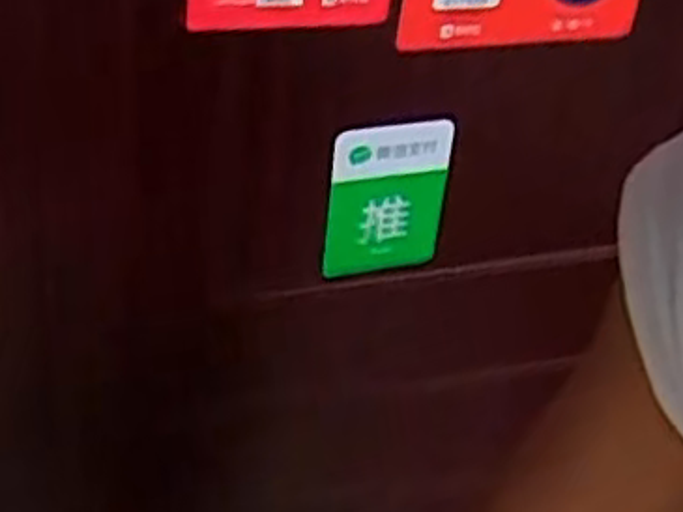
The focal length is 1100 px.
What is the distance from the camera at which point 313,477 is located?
0.867 m

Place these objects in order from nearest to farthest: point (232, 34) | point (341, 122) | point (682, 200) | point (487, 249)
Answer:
1. point (682, 200)
2. point (232, 34)
3. point (341, 122)
4. point (487, 249)

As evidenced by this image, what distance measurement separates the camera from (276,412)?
81.7cm

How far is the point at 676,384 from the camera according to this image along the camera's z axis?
1.078 ft

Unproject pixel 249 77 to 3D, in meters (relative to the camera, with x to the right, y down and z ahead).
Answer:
(-0.054, -0.106, 0.650)

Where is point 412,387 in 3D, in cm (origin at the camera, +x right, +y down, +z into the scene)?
(5.2, 9.8, 83.4)

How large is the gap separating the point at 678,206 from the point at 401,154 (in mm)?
375

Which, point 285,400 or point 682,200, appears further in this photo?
point 285,400

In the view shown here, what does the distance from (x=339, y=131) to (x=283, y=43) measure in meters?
0.075

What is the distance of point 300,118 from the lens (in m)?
0.689

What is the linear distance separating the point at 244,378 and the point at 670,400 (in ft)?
1.575

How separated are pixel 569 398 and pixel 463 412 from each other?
451 millimetres

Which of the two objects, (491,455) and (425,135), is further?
(491,455)

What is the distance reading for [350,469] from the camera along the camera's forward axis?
86.7 centimetres

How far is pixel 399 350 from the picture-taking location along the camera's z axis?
0.808 m

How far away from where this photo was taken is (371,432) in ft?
2.791

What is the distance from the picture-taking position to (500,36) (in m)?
0.668

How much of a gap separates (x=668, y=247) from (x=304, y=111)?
37.7 centimetres

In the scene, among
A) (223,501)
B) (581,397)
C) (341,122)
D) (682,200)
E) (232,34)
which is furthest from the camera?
(223,501)

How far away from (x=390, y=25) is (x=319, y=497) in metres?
0.403

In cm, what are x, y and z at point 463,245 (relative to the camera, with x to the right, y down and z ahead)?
(8.2, -0.7, 76.6)

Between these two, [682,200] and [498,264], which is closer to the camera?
[682,200]

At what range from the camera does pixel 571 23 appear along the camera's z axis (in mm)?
686
